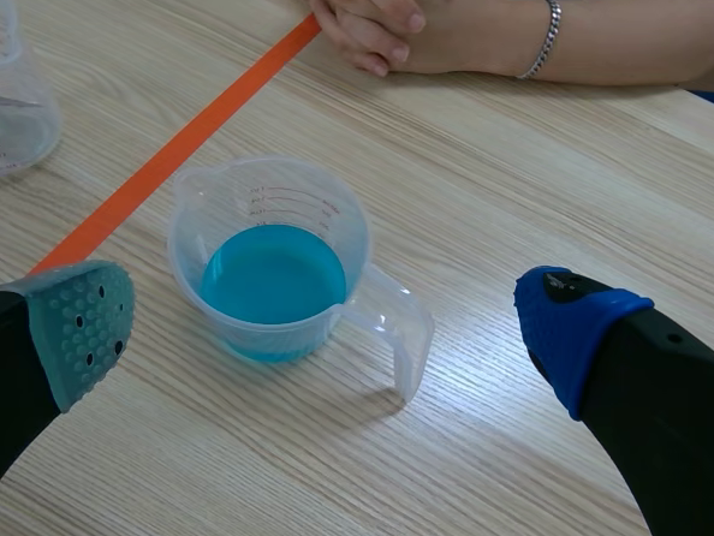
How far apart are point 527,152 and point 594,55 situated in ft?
0.396

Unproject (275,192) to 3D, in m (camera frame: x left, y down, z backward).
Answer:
(0.043, -0.040, -0.252)

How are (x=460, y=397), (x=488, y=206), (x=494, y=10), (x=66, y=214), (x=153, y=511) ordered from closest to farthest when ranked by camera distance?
(x=153, y=511), (x=460, y=397), (x=66, y=214), (x=488, y=206), (x=494, y=10)

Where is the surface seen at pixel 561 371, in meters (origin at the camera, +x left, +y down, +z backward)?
(-0.042, 0.021, -0.095)

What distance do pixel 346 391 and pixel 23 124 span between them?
0.251m

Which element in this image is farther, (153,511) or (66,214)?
(66,214)

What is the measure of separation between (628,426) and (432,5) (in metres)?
0.382

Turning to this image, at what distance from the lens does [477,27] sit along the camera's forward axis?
15.57 inches

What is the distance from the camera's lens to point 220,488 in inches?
9.66

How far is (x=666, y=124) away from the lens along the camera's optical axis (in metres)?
0.423

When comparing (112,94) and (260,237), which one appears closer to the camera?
(260,237)

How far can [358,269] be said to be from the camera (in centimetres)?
23.7

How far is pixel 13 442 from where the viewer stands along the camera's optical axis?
0.081 m

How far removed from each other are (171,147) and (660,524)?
346 millimetres

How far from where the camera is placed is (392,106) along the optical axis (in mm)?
386

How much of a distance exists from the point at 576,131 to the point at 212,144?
30.2cm

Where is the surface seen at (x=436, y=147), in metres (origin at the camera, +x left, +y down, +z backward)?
(-0.063, -0.096, -0.372)

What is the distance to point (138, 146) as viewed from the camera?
0.336 meters

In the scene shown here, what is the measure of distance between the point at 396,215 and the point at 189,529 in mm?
227

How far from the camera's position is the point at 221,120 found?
1.165 ft

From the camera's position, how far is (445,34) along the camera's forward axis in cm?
39.6

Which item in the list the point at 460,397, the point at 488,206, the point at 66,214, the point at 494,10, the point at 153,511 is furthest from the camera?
the point at 494,10

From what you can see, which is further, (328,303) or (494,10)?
(494,10)
